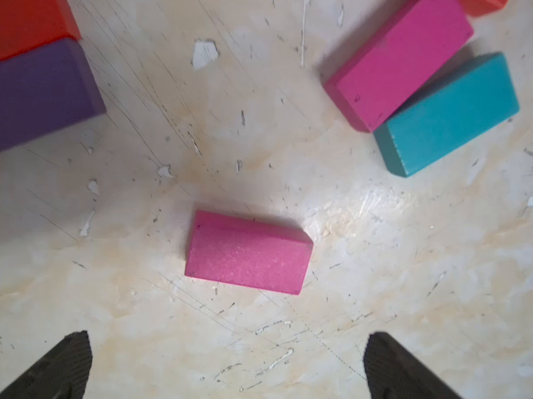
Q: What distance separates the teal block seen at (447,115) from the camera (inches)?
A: That's 5.5 in.
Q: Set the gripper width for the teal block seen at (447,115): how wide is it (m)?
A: 0.032 m
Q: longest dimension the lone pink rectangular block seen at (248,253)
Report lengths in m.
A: 0.062 m or so.
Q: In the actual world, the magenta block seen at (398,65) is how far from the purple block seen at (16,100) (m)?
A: 0.164 m
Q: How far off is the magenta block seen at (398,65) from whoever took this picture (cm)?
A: That's 13.2 cm.
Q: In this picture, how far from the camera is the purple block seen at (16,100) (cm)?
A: The camera is 12.1 cm from the purple block seen at (16,100).
